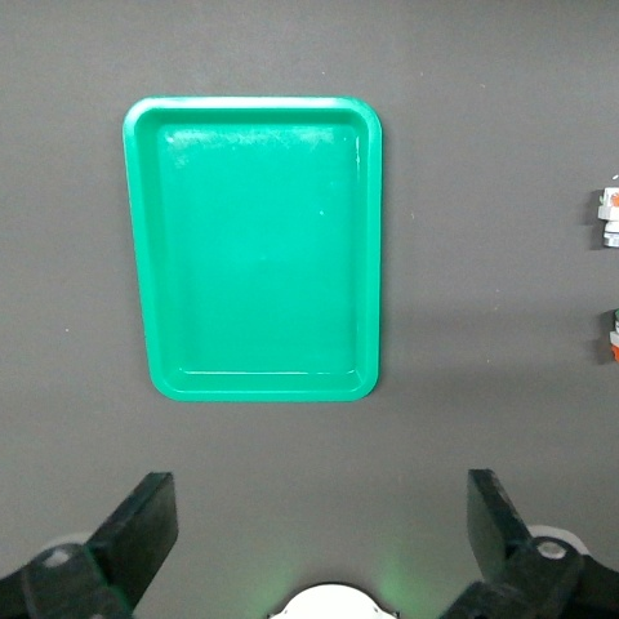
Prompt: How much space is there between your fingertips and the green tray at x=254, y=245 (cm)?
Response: 43.5 cm

